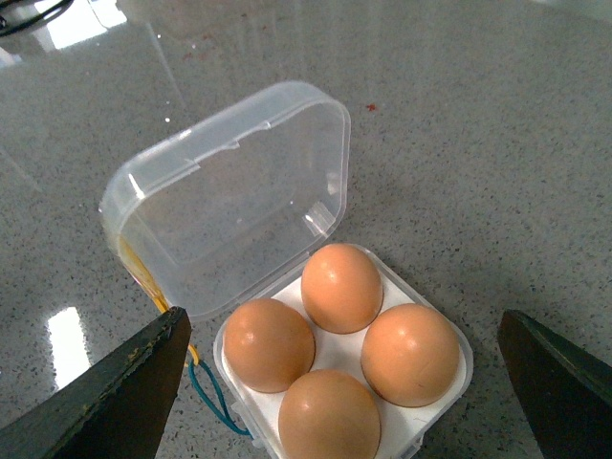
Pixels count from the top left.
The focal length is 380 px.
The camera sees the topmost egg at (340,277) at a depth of 18.2 cm.
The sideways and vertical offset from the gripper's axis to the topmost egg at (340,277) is 0.8 cm to the right and 3.9 cm down.
